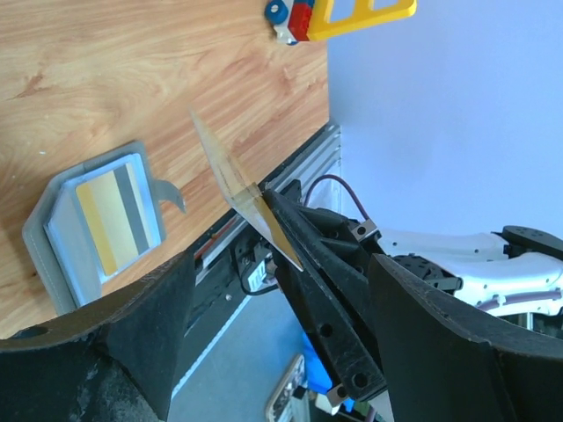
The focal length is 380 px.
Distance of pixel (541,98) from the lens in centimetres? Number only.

59.3

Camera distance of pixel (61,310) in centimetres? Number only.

25.4

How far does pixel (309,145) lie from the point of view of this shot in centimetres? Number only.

67.2

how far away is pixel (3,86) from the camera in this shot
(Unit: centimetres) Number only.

23.6

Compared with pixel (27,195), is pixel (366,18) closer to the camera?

No.

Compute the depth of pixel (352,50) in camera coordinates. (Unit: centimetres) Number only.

68.6

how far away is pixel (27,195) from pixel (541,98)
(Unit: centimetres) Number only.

69.3

